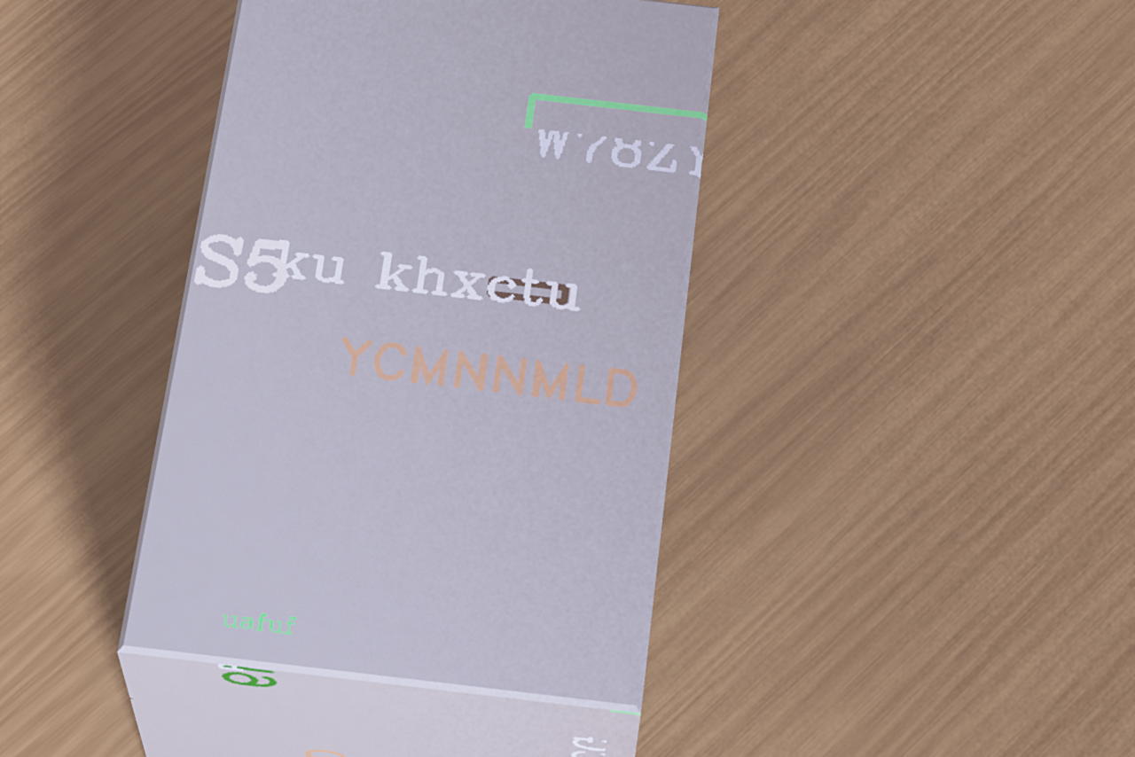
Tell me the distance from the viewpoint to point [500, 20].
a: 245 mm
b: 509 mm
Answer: b
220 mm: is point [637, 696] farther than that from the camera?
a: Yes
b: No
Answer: a
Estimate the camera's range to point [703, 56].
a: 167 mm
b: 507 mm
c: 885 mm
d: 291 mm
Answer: b
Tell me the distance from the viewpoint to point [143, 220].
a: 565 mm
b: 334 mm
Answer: a
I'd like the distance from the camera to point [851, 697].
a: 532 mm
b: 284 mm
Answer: a
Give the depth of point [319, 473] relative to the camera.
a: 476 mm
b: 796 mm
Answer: a
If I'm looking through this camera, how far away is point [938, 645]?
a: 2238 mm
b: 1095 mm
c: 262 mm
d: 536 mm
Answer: d
